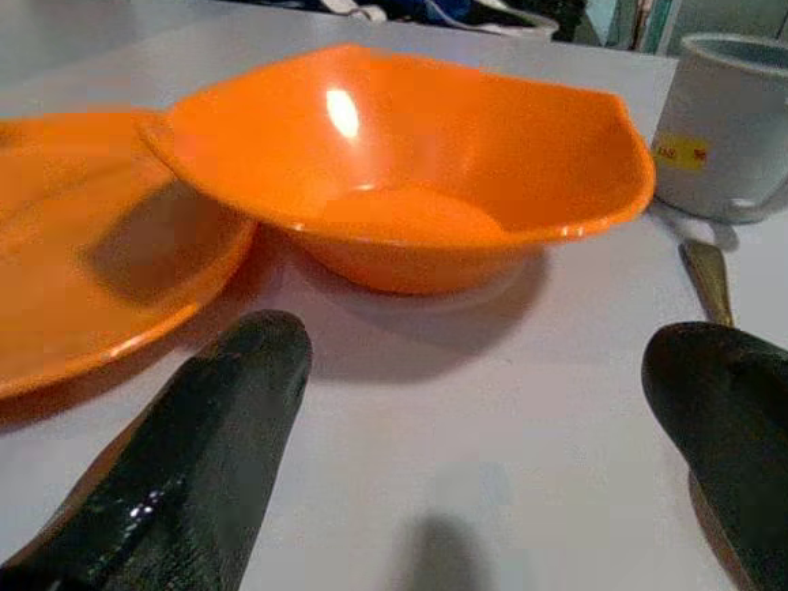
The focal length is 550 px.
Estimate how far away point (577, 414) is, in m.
0.17
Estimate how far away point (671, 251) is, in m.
0.26
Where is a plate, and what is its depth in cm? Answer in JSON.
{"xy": [116, 251], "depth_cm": 21.6}
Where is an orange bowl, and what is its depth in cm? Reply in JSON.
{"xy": [418, 173], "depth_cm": 27.9}
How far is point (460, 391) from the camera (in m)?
0.18
